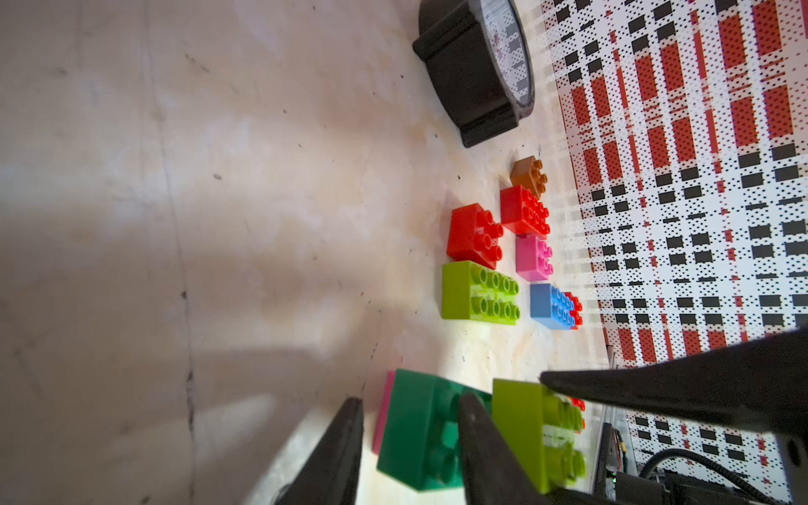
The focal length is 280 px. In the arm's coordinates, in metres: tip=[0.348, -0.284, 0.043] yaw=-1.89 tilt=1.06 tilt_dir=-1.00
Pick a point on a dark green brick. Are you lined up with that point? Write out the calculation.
Dark green brick: at (415, 437)
Going straight down, the gripper lands at: (408, 410)
Gap right in the picture ≈ 0.001 m
Gap up in the picture ≈ -0.007 m
Picture right, in the arm's axes = (cos(yaw), sin(yaw)) = (cos(-1.89), sin(-1.89)) = (-0.314, -0.949)
Picture up, in the arm's axes = (-sin(yaw), cos(yaw)) = (0.949, -0.314)
Move = gap right × picture right + gap up × picture up = 0.001 × (-0.314, -0.949) + (-0.007) × (0.949, -0.314) = (-0.007, 0.001) m
Goal = tip + move = (0.348, -0.284) + (-0.007, 0.001) = (0.341, -0.283) m
Length of the move = √((-0.007)² + 0.001²) = 0.007 m
Lined up (within 0.02 m)? 0.007 < 0.02, so yes
